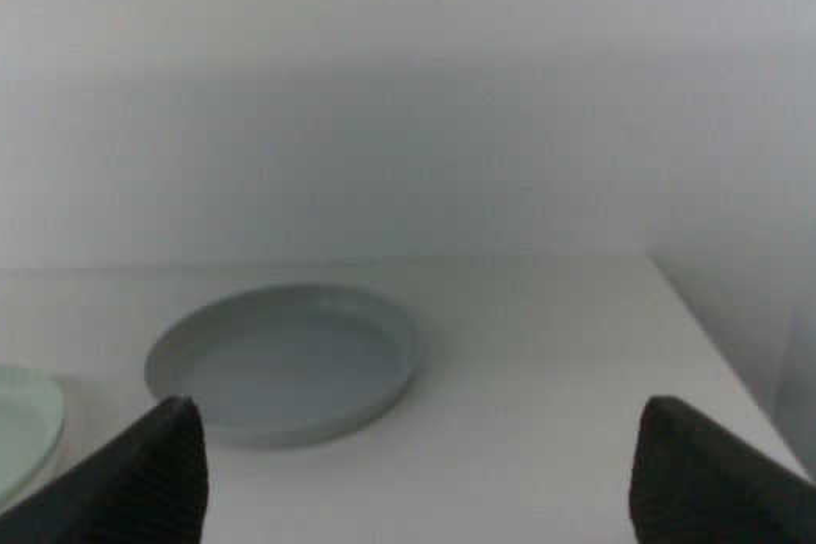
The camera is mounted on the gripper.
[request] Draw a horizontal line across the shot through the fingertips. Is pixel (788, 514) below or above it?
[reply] Below
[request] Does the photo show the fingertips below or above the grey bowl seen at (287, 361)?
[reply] Below
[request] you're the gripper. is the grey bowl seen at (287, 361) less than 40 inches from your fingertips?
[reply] Yes
